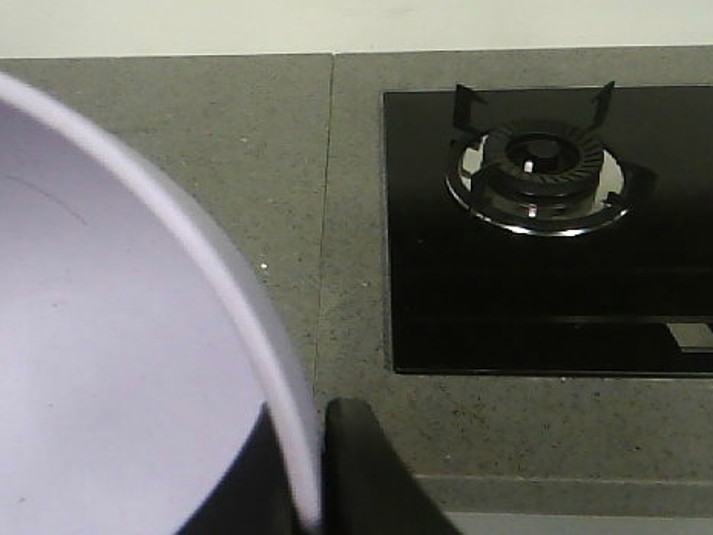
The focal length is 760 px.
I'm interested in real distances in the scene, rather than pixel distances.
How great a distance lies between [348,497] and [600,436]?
469mm

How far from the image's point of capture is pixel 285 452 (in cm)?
9.7

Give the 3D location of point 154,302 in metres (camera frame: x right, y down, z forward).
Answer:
(-0.038, 0.007, 0.142)

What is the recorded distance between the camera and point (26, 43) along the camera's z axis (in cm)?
93.0

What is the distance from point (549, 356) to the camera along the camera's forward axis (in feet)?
1.85

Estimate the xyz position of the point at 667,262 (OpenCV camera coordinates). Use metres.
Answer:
(0.254, -0.004, 0.639)

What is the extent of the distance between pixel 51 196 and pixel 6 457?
0.06m

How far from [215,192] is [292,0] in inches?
11.74

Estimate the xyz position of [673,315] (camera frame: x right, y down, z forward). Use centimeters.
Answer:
(24.1, 3.6, 59.6)

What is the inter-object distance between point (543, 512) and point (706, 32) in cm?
64.3

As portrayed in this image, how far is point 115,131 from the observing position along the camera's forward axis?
810mm

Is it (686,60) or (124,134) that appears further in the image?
(686,60)

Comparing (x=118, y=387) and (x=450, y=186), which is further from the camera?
(x=450, y=186)

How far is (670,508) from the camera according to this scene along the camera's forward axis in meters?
0.51

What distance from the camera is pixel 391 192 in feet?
2.33

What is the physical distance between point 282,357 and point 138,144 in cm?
73.2

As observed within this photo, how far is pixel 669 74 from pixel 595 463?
527 mm

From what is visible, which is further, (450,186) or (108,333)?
(450,186)

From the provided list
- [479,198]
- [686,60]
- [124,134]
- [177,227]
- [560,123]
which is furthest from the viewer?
[686,60]

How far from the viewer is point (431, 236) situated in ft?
2.18

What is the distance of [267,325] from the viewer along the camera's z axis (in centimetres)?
10.2

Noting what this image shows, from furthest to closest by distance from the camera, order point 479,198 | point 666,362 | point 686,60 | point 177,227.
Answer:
point 686,60
point 479,198
point 666,362
point 177,227

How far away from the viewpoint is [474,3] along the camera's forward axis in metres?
0.89
